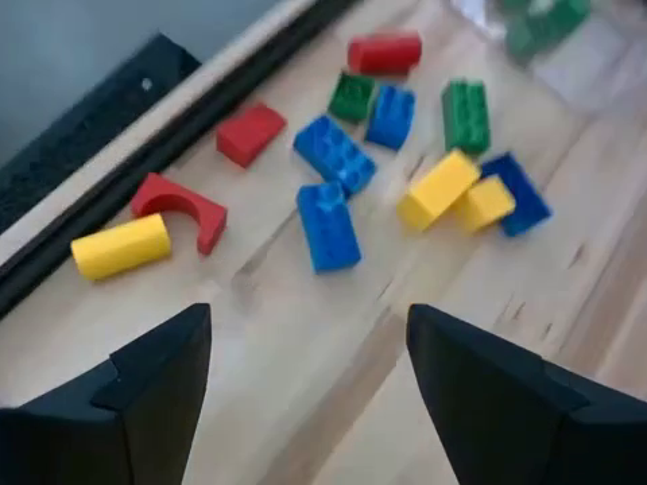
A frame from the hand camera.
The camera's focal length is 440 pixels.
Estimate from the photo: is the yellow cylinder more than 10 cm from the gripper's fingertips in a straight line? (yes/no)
yes
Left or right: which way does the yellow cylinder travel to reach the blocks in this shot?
right
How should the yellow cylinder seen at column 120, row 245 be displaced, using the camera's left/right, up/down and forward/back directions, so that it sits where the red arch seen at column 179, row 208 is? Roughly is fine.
right 3 cm, then up 3 cm, then forward 3 cm
